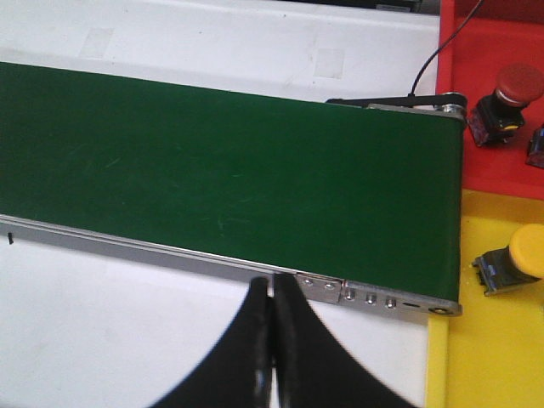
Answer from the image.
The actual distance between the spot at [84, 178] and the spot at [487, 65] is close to 0.412 m.
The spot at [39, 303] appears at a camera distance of 0.372 m.
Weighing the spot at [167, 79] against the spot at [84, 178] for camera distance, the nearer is the spot at [84, 178].
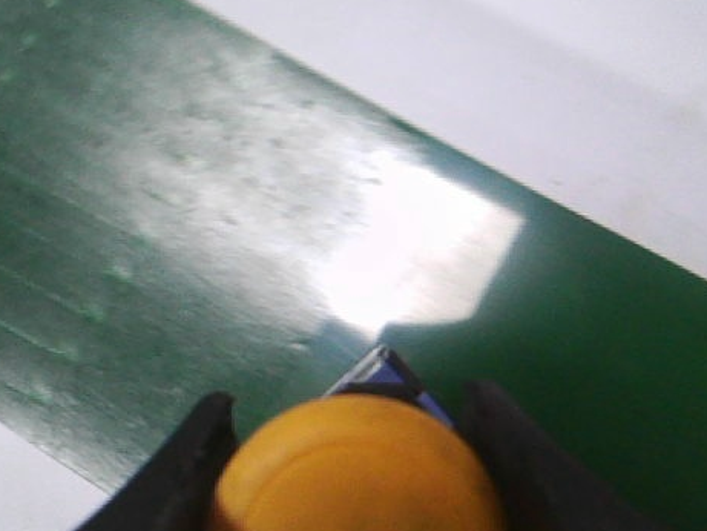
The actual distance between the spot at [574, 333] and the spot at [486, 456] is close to 0.133 m.
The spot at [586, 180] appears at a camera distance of 0.297 m.
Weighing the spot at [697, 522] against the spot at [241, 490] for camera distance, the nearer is the spot at [241, 490].
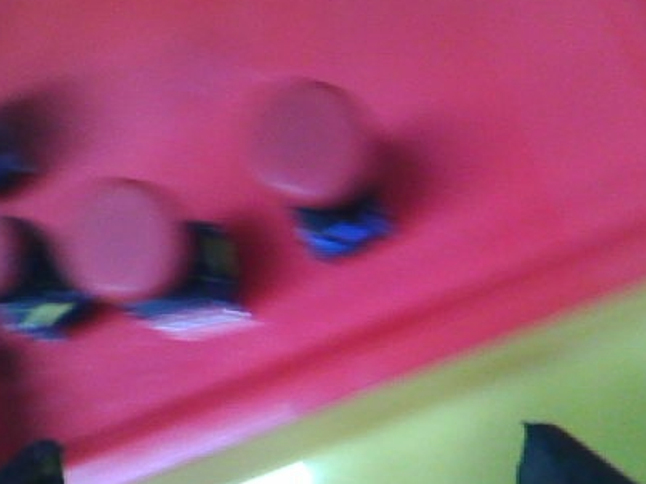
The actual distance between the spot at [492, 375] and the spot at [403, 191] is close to 0.076 m.
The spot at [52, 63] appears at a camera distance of 0.333 m.
